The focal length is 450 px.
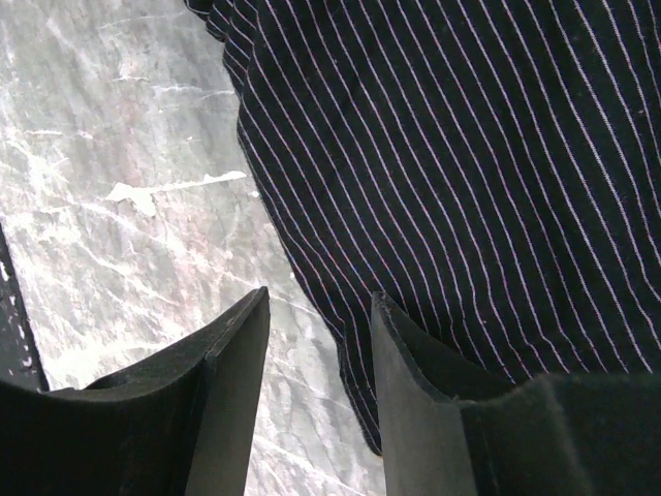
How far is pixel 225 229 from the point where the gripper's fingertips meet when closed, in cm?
6.8

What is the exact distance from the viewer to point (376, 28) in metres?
0.122

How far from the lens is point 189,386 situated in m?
0.074

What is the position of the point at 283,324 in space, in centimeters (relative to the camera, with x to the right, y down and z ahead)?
(-2.0, 3.3, 19.4)

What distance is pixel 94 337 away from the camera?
0.259 metres

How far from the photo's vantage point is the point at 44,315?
0.907 feet

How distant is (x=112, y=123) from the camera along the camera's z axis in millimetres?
212

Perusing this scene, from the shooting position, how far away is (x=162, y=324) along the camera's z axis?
9.04 inches

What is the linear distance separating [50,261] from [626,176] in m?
0.283

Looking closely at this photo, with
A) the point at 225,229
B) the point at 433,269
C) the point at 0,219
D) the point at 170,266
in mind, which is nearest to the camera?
the point at 433,269

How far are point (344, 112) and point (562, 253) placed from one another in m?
0.072

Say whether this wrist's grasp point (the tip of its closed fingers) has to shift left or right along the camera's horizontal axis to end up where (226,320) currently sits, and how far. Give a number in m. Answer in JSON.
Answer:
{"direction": "left", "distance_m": 0.022}

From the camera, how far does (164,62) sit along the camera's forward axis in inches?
7.47

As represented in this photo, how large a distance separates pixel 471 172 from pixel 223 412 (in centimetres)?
8.5

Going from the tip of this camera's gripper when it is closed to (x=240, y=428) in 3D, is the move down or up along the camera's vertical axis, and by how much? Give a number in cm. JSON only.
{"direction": "down", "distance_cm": 2.4}

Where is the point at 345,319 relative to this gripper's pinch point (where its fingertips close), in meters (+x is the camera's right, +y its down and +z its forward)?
(0.010, 0.007, 0.006)

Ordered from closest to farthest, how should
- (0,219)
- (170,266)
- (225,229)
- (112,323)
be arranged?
1. (225,229)
2. (170,266)
3. (112,323)
4. (0,219)

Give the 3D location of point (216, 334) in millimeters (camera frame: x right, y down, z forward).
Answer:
(-26, 20, 104)

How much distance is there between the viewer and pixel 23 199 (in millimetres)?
259

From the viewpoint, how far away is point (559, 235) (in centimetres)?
11.3

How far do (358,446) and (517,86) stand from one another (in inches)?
6.04

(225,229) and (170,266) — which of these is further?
(170,266)

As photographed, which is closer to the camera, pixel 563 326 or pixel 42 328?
pixel 563 326

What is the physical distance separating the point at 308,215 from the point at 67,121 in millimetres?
158

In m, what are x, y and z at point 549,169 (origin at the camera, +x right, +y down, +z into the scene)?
(0.055, -0.019, 0.110)

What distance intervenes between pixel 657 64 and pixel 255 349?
0.116 metres

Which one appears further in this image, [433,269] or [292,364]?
[292,364]
